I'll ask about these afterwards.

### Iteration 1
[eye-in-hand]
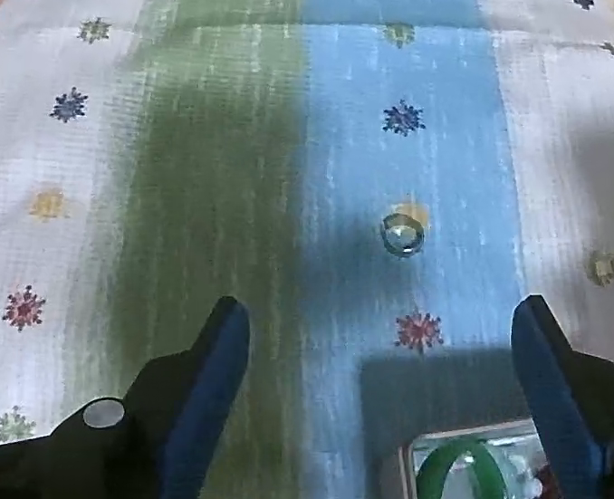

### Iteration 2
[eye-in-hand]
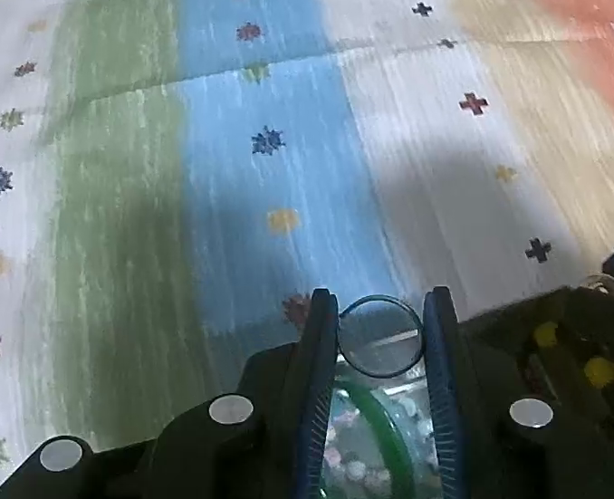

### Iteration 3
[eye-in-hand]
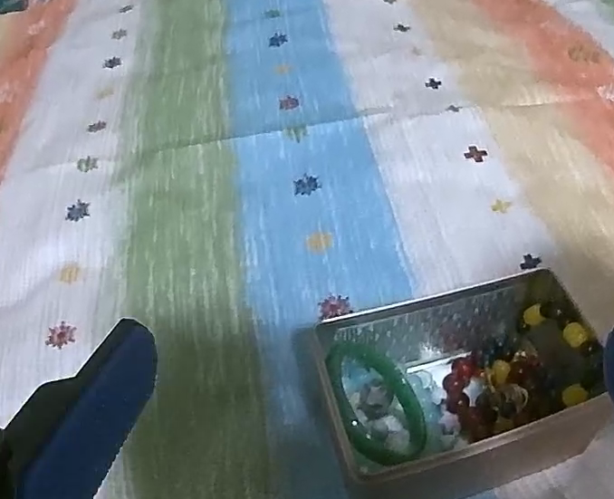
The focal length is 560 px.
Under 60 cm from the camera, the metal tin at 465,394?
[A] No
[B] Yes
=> [B] Yes
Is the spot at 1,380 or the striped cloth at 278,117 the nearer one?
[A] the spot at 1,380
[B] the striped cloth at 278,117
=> [A] the spot at 1,380
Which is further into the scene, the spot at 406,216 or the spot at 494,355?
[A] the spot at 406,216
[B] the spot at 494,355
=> [A] the spot at 406,216
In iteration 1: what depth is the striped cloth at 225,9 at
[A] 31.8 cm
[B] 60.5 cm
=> [A] 31.8 cm
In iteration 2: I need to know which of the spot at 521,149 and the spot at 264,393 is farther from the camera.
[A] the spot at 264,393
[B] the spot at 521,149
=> [B] the spot at 521,149
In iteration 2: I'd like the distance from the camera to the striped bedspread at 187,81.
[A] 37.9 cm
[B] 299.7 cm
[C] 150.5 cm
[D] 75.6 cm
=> [A] 37.9 cm
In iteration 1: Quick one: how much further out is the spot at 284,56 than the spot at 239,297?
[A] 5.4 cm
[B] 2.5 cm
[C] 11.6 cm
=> [A] 5.4 cm
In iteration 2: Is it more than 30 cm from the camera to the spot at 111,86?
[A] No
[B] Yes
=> [B] Yes
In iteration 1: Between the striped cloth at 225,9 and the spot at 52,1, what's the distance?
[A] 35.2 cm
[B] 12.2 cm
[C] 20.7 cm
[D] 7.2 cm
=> [B] 12.2 cm
